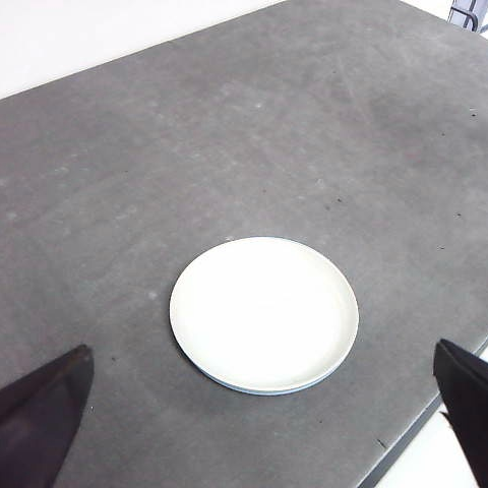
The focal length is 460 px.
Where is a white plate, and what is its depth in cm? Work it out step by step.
Pixel: (263, 310)
Opposite edges: (170, 315), (358, 315)
Span in pixels = 358 − 170 = 188 px
True span ≈ 20.8 cm
Depth = focal length × true span ÷ span in pixels = 460 × 20.8 ÷ 188 = 50.9 cm
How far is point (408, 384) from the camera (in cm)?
47.7
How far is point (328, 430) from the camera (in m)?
0.443
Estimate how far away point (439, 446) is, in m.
0.437
